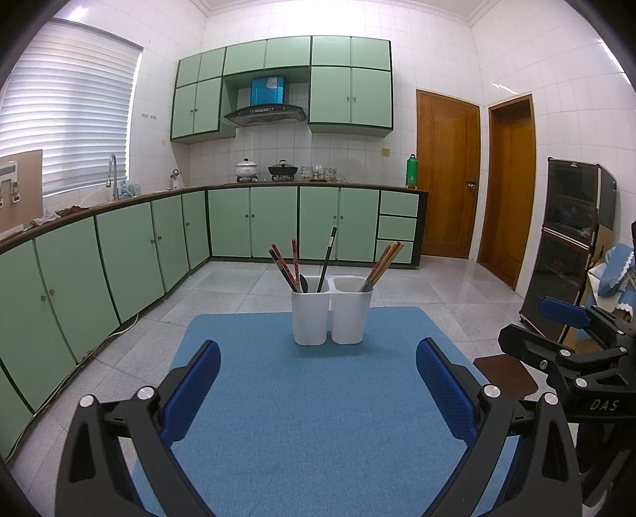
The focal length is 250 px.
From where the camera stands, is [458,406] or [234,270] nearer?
[458,406]

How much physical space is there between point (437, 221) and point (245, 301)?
2266 mm

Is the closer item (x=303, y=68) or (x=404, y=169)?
(x=303, y=68)

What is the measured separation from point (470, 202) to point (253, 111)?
8.528 ft

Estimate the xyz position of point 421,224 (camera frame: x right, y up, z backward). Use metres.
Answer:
(0.956, 0.429, -2.093)

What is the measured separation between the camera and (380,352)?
17.49 inches

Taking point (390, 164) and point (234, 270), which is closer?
point (234, 270)

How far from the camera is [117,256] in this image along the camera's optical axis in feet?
3.497

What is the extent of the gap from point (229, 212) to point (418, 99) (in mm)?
2382

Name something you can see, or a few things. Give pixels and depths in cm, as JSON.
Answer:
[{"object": "blue mat", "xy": [310, 417], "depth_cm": 30.5}]

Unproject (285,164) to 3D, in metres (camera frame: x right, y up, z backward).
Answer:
(-0.315, 1.026, -2.198)

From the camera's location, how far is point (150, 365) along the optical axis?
94.6 centimetres

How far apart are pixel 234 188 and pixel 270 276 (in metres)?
0.895

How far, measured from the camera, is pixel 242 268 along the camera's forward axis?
2198mm

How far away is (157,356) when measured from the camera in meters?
1.013

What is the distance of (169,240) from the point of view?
5.212ft

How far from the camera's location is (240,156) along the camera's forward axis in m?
2.450

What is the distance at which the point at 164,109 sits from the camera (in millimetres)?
1742
